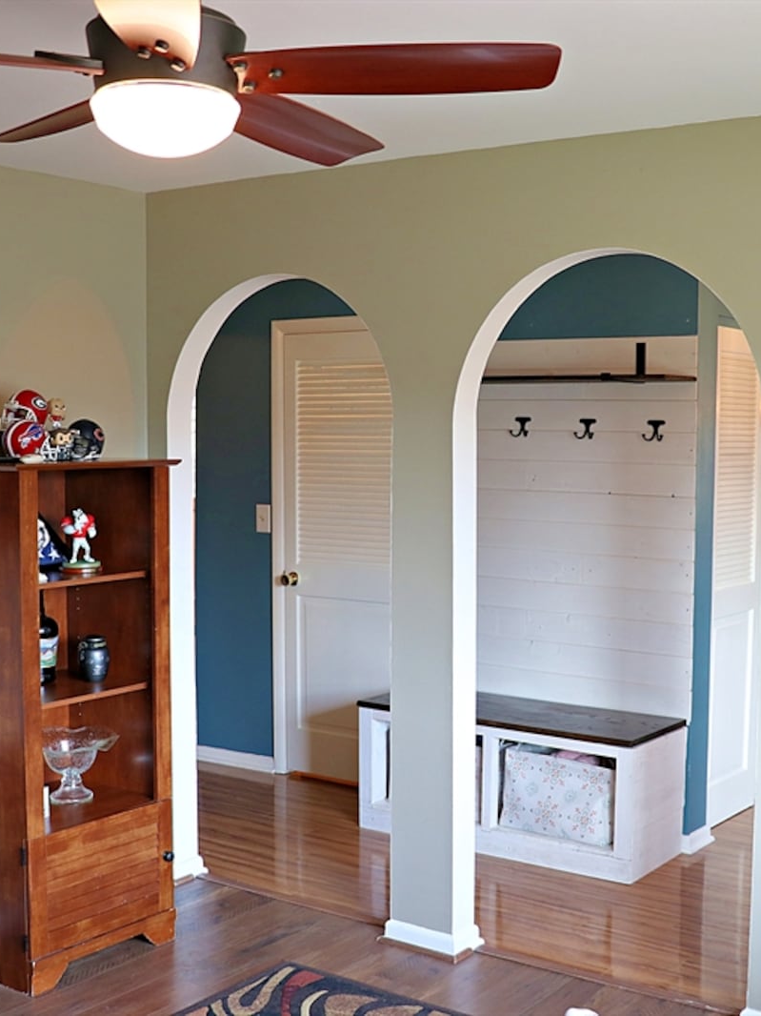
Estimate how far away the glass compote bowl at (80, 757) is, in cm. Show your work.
Endpoints: (80, 727), (80, 804)
True size ≈ 23.8 cm
Size in the image = 804 - 727 = 77 px
Focal length ≈ 1290 px
Distance from the camera = focal length * true size / size in the image = 1290 * 23.8 / 77 = 398.7 cm
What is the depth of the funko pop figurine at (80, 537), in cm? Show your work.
Endpoints: (77, 507), (84, 574)
True size ≈ 20.6 cm
Size in the image = sqrt((84 - 77)^2 + (574 - 507)^2) = 67 px
Distance from the camera = focal length * true size / size in the image = 1290 * 20.6 / 67 = 396.6 cm
